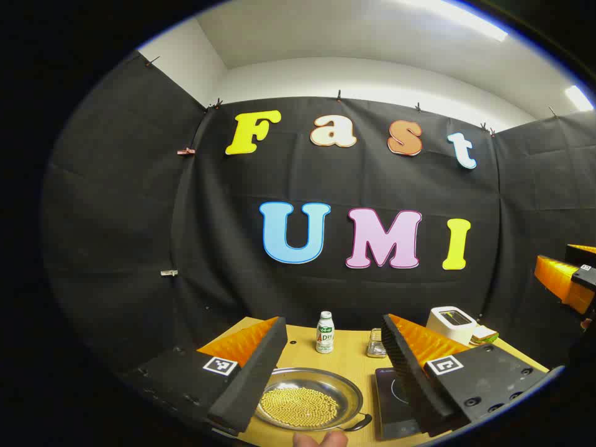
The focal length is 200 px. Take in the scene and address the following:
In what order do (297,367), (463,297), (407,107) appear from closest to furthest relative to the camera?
1. (297,367)
2. (463,297)
3. (407,107)

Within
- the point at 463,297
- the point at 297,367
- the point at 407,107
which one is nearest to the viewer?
the point at 297,367

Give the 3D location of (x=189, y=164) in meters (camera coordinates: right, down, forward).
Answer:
(-0.676, -0.399, 1.042)

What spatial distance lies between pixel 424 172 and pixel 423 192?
5.01 inches

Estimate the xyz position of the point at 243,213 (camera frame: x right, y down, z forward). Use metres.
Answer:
(-0.276, -0.058, 0.968)

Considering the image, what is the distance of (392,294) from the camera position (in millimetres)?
827

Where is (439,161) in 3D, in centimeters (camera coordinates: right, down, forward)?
(74.6, -39.8, 82.9)

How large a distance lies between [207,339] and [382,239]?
1.123 m

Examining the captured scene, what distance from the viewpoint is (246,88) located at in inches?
42.65

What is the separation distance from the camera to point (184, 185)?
1033mm

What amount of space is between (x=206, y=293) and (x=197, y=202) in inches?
22.37

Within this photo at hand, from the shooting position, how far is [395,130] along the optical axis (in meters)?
0.885

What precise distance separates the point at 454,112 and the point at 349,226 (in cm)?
126.9

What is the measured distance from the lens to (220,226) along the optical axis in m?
0.978

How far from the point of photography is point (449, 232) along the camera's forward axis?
79.5cm

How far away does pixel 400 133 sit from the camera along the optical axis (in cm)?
88.0

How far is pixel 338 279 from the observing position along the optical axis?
879 mm

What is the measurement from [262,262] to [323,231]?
1.123 ft

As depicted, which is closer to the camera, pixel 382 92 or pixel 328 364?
pixel 328 364

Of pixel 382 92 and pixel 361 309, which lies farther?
pixel 382 92

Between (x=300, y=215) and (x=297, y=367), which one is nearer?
(x=297, y=367)

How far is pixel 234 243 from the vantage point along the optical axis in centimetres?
96.1

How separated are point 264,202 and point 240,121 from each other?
0.614 metres
